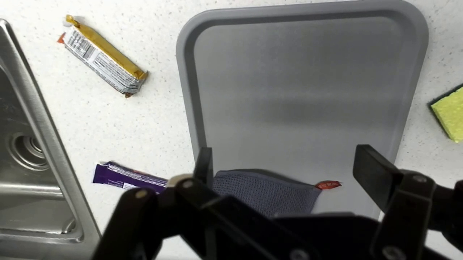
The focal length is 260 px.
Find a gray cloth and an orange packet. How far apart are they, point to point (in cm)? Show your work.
Gray cloth: pixel (266, 193), depth ≈ 42.0 cm
Orange packet: pixel (105, 59), depth ≈ 34.9 cm
Difference across the image ≈ 29.5 cm
Depth difference = 42.0 − 34.9 = 7.1 cm
Total distance = √(difference across the image² + depth difference²) = √(29.5² + 7.1²) = 30.3 cm
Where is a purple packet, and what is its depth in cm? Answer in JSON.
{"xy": [124, 177], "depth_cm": 46.2}
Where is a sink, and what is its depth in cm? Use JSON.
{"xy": [54, 157], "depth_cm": 47.5}
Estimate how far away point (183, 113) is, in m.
0.408
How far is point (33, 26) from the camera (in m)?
0.362
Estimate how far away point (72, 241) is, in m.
0.603
